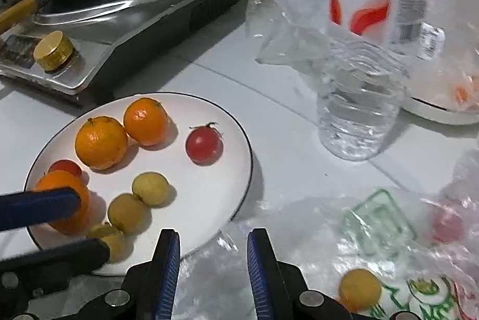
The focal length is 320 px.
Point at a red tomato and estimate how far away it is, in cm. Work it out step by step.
Pixel: (203, 145)
Opposite edges: (198, 127), (210, 163)
Span in pixels = √((210 − 198)² + (163 − 127)²) = 38 px
Real span ≈ 3.0 cm
Distance = focal length × real span ÷ span in pixels = 320 × 3.0 ÷ 38 = 25.3 cm
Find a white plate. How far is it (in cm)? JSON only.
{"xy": [209, 192], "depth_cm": 23.4}
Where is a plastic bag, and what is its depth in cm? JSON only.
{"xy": [460, 70], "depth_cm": 22.4}
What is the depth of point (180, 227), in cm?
21.5
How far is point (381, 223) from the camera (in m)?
0.189
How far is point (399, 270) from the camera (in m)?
0.174
